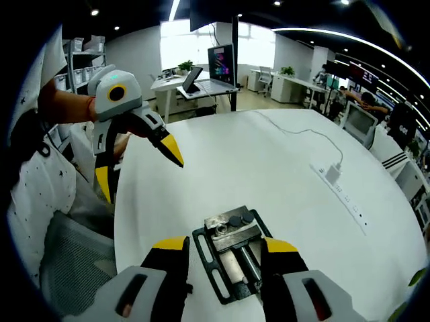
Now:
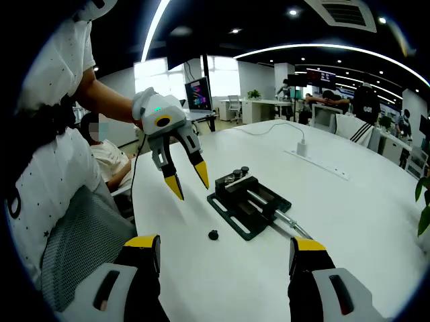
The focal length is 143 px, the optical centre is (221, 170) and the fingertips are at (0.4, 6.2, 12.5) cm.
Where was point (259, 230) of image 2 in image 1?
[240, 297]
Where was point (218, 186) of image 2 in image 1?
[206, 230]
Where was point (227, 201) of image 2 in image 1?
[214, 250]
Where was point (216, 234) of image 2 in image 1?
[190, 286]
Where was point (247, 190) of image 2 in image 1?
[242, 248]
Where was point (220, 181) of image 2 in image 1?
[209, 225]
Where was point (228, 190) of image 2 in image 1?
[215, 244]
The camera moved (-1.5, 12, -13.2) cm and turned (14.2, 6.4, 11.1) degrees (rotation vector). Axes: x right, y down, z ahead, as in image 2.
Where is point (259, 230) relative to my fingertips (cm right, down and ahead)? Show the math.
In image 1: (240, 297)
Lens distortion: too large to triangulate
Estimated depth ≈ 23.8 cm
Right of the camera ≈ 7.0 cm
Down from the camera ≈ 10.9 cm
Offset = (right, down, depth) - fingertips = (7.0, 10.9, 23.8) - (0.4, 6.2, 12.5) = (6.6, 4.7, 11.3) cm
If I closed now, would that point be between the fingertips? no
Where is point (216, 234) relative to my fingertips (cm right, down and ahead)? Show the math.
In image 1: (190, 286)
Lens distortion: too large to triangulate
Estimated depth ≈ 23.7 cm
Right of the camera ≈ -1.0 cm
Down from the camera ≈ 11.4 cm
Offset = (right, down, depth) - fingertips = (-1.0, 11.4, 23.7) - (0.4, 6.2, 12.5) = (-1.4, 5.2, 11.2) cm
If I closed now, would that point be between the fingertips? no
